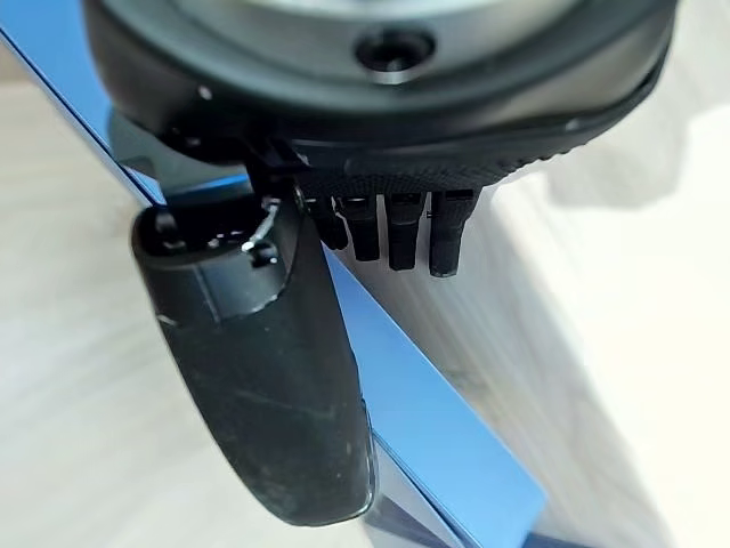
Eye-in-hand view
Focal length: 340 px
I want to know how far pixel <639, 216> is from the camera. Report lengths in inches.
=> 4.6
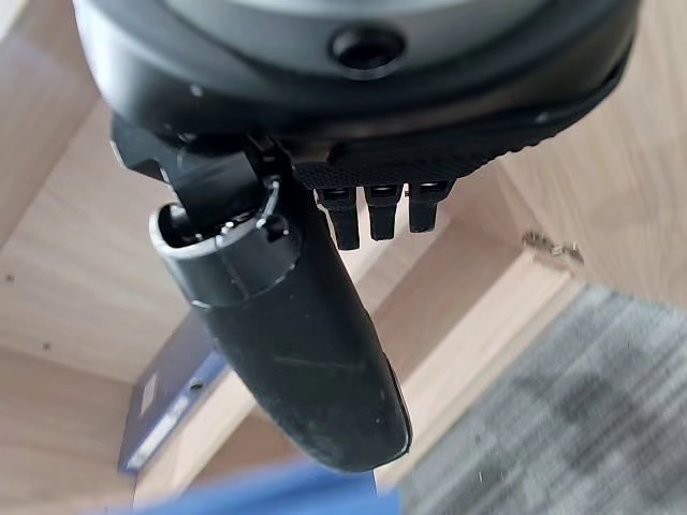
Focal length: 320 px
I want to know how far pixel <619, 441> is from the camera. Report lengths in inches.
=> 19.8
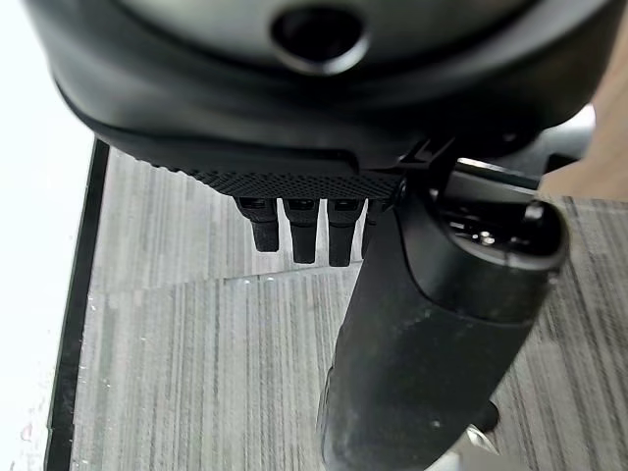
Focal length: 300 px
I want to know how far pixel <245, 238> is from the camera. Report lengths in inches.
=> 26.0
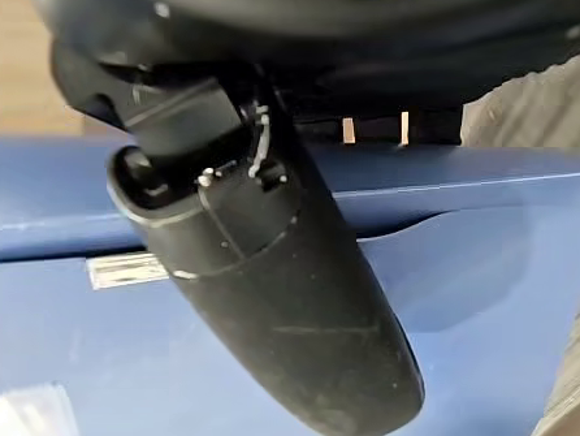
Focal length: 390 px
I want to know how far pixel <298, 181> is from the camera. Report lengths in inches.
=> 2.4
